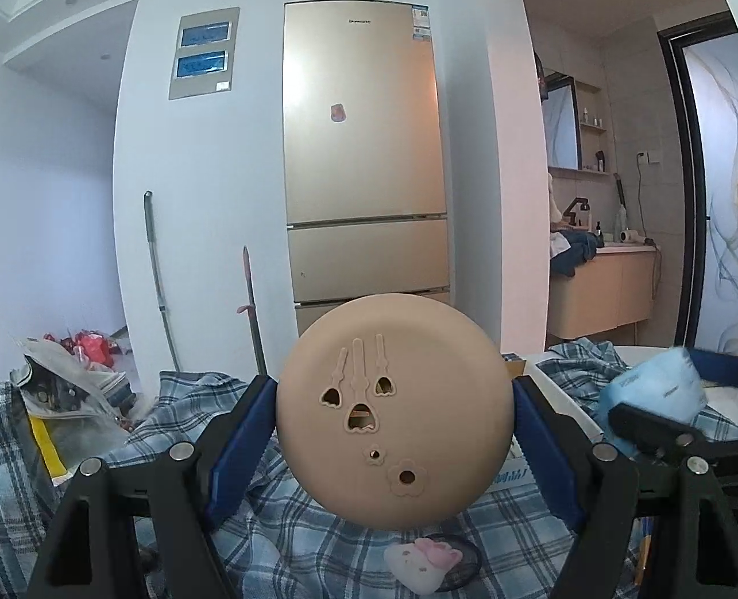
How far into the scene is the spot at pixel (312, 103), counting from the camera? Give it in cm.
Somewhere near 98.7 centimetres.
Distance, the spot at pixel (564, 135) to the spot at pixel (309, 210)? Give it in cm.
Roughly 164.8 centimetres in a straight line.
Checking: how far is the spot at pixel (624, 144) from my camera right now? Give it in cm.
The depth is 164.9 centimetres.
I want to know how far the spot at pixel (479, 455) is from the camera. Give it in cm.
It's roughly 9.5 centimetres from the lens.
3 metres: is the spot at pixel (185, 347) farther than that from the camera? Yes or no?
No.
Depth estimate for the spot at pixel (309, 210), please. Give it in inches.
Roughly 41.8 inches from the viewpoint.
